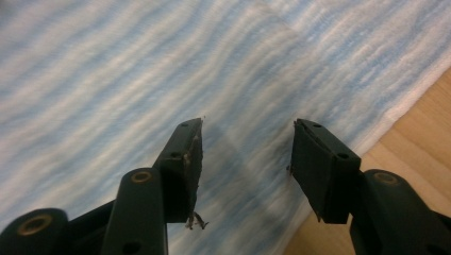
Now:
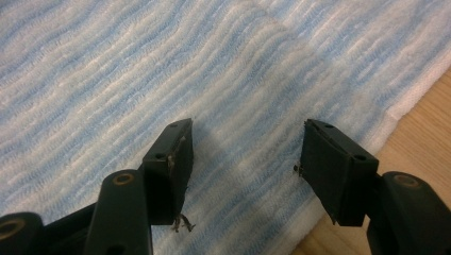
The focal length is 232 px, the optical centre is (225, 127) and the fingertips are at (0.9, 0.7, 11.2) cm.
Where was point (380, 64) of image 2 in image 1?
[382, 69]
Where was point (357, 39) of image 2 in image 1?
[362, 46]
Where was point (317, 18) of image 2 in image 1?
[326, 24]
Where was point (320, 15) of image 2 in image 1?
[329, 21]
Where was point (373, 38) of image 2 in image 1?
[377, 45]
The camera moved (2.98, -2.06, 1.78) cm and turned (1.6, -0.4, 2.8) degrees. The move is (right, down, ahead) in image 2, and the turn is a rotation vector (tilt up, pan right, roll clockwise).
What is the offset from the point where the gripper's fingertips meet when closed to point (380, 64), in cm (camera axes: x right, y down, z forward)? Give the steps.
Same point in image 1: (382, 69)
Lens distortion: small
With the camera's turn undone = (382, 69) rotated by (-1.6, 0.4, -2.8) degrees = (380, 68)
Parallax in y = 68 - 64 = 4 px, too small to triangulate
Depth ~ 12.3 cm
Right of the camera = (x - centre x) * depth / focal length = (380 - 225) * 12.3 / 232 = 8.2 cm
Down from the camera = (y - centre y) * depth / focal length = (64 - 127) * 12.3 / 232 = -3.3 cm
From the fingertips = (right, down, depth) - fingertips = (8.2, -3.3, 12.3) - (0.9, 0.7, 11.2) = (7.3, -4.0, 1.1) cm
Between the fingers? no
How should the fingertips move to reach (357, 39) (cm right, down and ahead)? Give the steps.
Same point in image 1: (362, 46)
Lens distortion: small
With the camera's turn undone = (362, 46) rotated by (-1.6, 0.4, -2.8) degrees = (359, 46)
Parallax in y = 46 - 39 = 7 px, too small to triangulate
Depth ~ 12.7 cm
Right of the camera = (x - centre x) * depth / focal length = (357 - 225) * 12.7 / 232 = 7.2 cm
Down from the camera = (y - centre y) * depth / focal length = (39 - 127) * 12.7 / 232 = -4.8 cm
From the fingertips = (right, down, depth) - fingertips = (7.2, -4.8, 12.7) - (0.9, 0.7, 11.2) = (6.3, -5.5, 1.5) cm
Between the fingers? no
